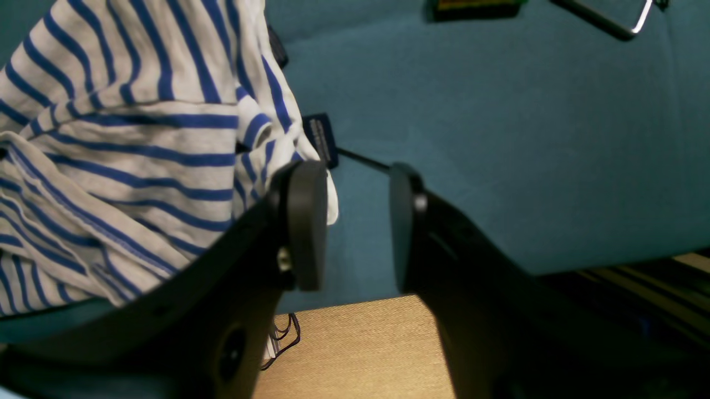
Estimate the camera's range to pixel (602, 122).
7.1 inches
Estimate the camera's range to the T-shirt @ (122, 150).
6.4 inches
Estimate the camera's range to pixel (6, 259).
7.5 inches
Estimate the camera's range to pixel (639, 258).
7.6 inches
